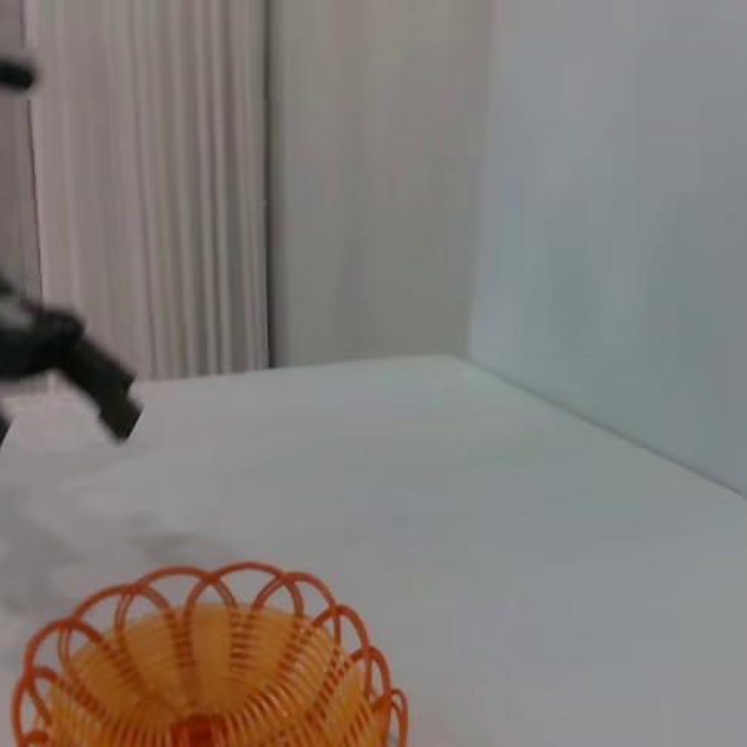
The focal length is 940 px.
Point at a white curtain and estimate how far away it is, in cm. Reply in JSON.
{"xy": [150, 173], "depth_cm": 163.5}
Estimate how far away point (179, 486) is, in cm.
60.1
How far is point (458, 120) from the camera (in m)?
1.127
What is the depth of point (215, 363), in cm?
180.9
